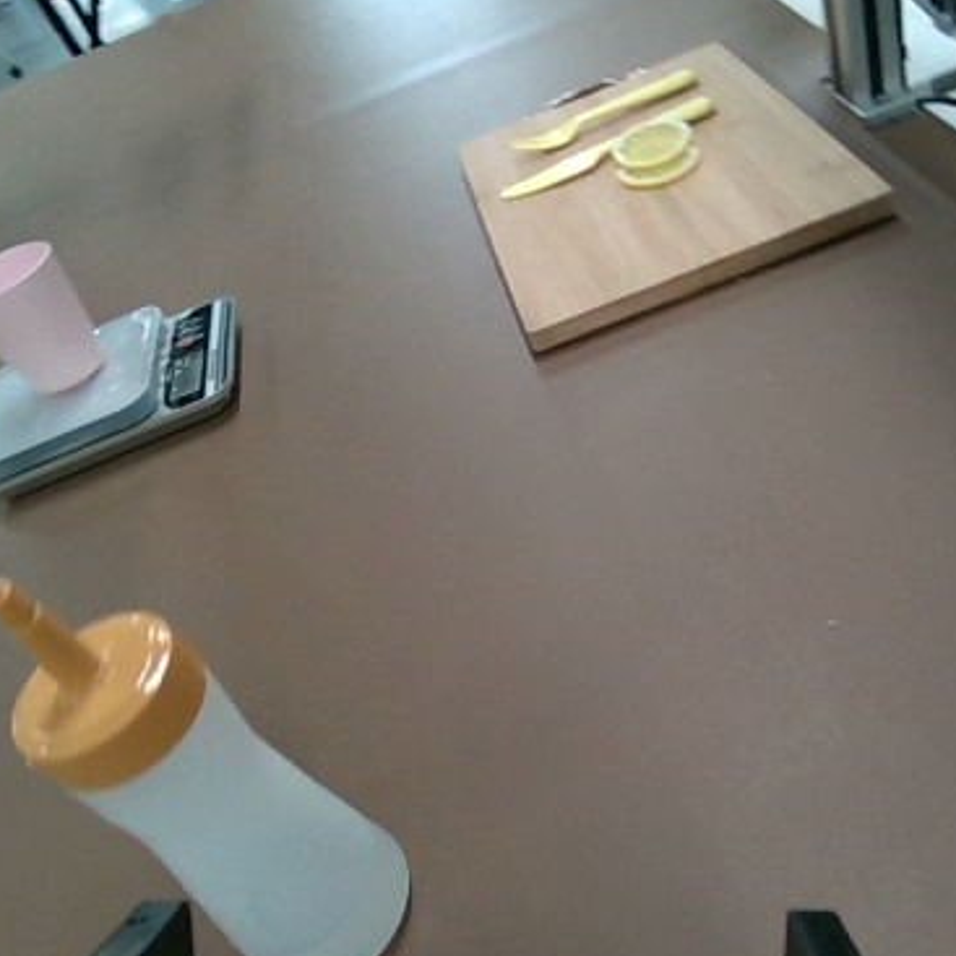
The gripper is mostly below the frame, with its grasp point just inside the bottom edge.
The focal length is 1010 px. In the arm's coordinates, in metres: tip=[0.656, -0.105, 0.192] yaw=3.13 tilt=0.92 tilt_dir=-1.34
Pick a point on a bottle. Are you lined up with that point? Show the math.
Bottle: at (204, 806)
Where the gripper would land if lowered vertically: below the picture
Error right in the picture ≈ -0.131 m
Error up in the picture ≈ 0.093 m
Picture right, in the arm's axes = (cos(yaw), sin(yaw)) = (cos(3.13), sin(3.13)) = (-1.000, 0.012)
Picture up, in the arm's axes = (-sin(yaw), cos(yaw)) = (-0.012, -1.000)
Move = error right · picture right + error up · picture up = -0.131 · (-1.000, 0.012) + 0.093 · (-0.012, -1.000) = (0.130, -0.095) m
Goal = tip + move = (0.656, -0.105) + (0.130, -0.095) = (0.786, -0.200) m
Distance to move = √(0.130² + (-0.095)²) = 0.161 m
Lined up (within 0.02 m)? 0.161 ≥ 0.02, so no
